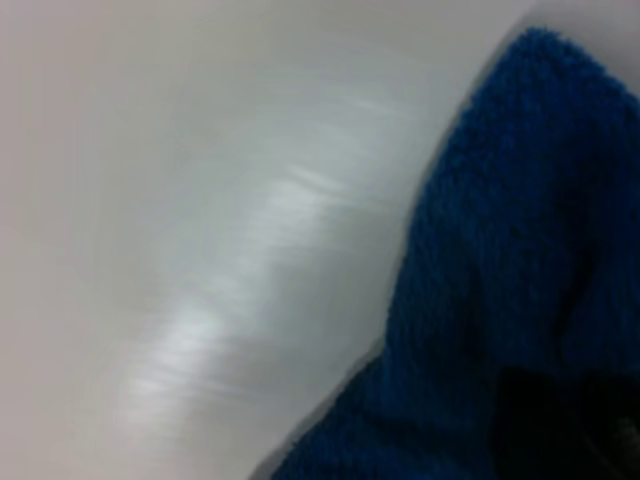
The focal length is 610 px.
Query: Find the distance between the blue rag near 500,290 and pixel 203,242. I need it in cm.
Result: Roughly 6.1 centimetres
Query: Estimate the distance from the camera to pixel 406,411. I need it in cm.
Result: Roughly 12.9 centimetres
